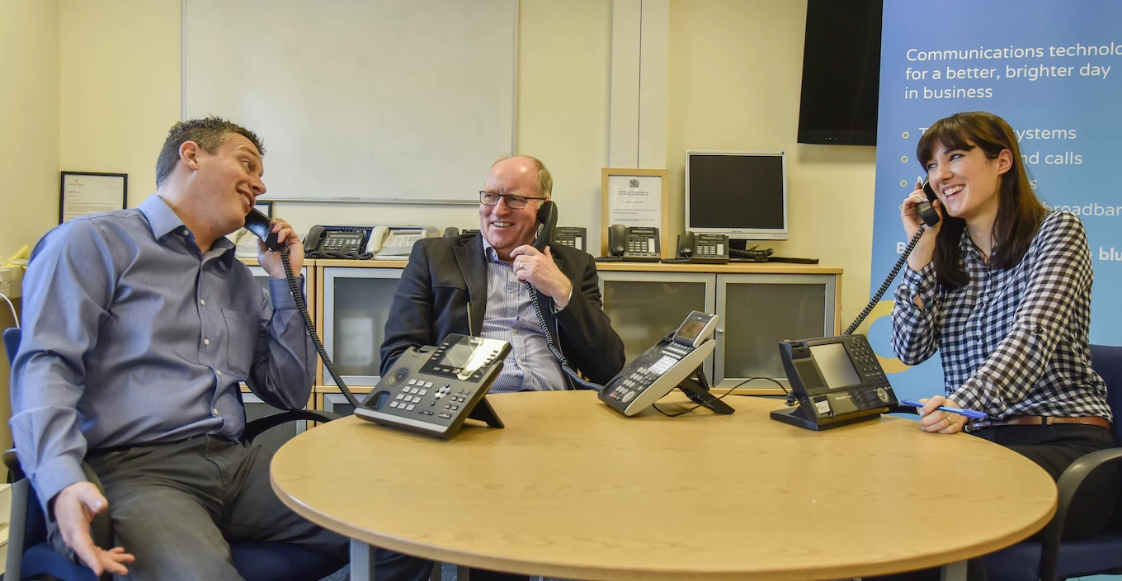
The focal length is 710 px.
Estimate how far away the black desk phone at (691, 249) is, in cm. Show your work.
Edge pixels: (663, 259), (728, 260)
Physical size parallel to the image plane ≈ 30.4 cm
Apparent size = √((728 - 663)² + (260 - 259)²) = 65 px
Depth = focal length · physical size / apparent size = 710 · 30.4 / 65 = 332.1 cm
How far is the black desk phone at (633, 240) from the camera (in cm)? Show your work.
Edge pixels: (598, 259), (659, 261)
Physical size parallel to the image plane ≈ 28.7 cm
Apparent size = √((659 - 598)² + (261 - 259)²) = 61 px
Depth = focal length · physical size / apparent size = 710 · 28.7 / 61 = 334.0 cm
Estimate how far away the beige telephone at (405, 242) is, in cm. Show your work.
Edge pixels: (373, 257), (438, 230)
Physical size parallel to the image plane ≈ 32.9 cm
Apparent size = √((438 - 373)² + (257 - 230)²) = 70 px
Depth = focal length · physical size / apparent size = 710 · 32.9 / 70 = 333.7 cm
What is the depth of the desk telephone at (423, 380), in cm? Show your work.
Edge pixels: (354, 413), (496, 414)
Physical size parallel to the image plane ≈ 27.0 cm
Apparent size = √((496 - 354)² + (414 - 413)²) = 142 px
Depth = focal length · physical size / apparent size = 710 · 27.0 / 142 = 135.0 cm
